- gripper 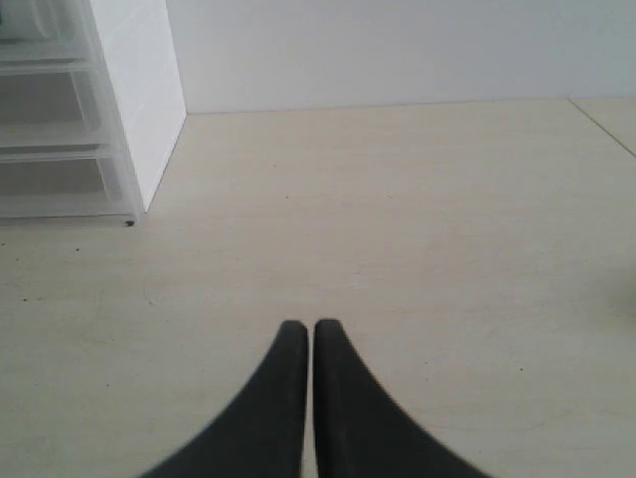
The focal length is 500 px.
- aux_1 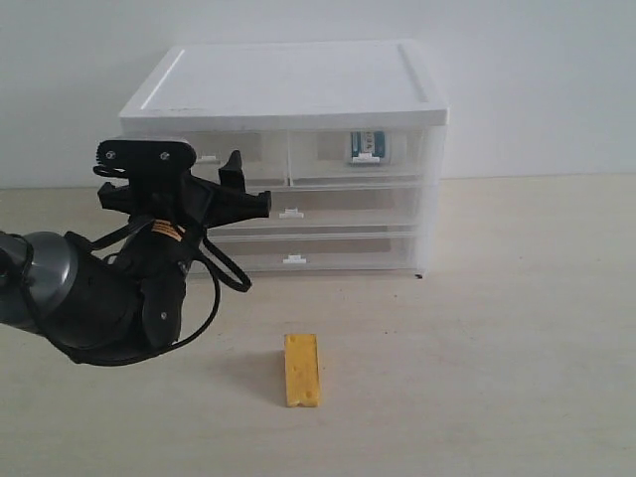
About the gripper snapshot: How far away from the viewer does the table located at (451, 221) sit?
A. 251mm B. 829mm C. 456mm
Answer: C. 456mm
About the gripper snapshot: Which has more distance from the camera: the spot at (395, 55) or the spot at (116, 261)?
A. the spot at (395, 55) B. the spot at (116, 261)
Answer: A. the spot at (395, 55)
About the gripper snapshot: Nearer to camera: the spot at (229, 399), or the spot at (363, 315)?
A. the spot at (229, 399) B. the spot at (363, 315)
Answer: A. the spot at (229, 399)
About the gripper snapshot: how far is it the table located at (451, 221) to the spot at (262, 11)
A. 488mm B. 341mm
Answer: B. 341mm
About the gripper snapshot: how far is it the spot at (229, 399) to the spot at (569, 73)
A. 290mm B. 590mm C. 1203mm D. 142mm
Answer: B. 590mm
